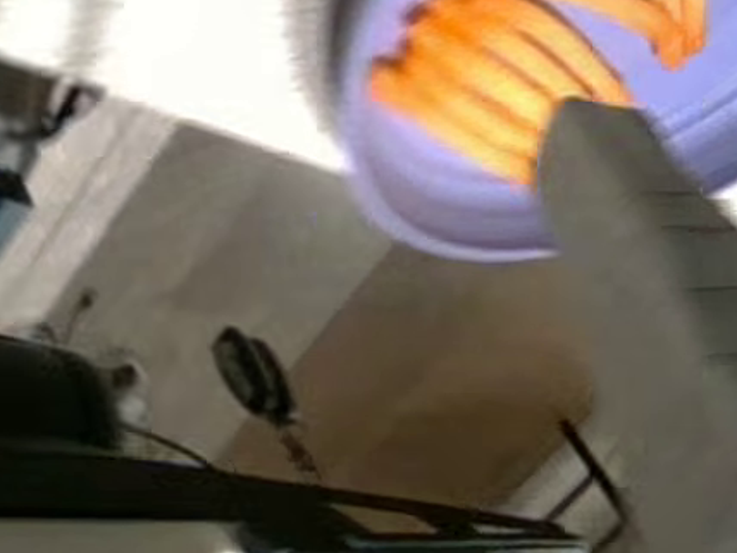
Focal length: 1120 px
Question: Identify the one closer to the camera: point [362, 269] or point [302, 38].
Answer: Point [302, 38].

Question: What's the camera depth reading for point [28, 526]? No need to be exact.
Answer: Around 467 millimeters.

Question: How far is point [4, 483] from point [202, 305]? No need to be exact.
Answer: Around 1142 millimeters.

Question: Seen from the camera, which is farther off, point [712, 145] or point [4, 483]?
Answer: Point [4, 483].

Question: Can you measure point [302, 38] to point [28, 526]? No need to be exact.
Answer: Around 271 millimeters.

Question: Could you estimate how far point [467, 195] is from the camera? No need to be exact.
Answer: Around 353 millimeters.

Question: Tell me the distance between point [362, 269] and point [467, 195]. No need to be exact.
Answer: Around 1404 millimeters.

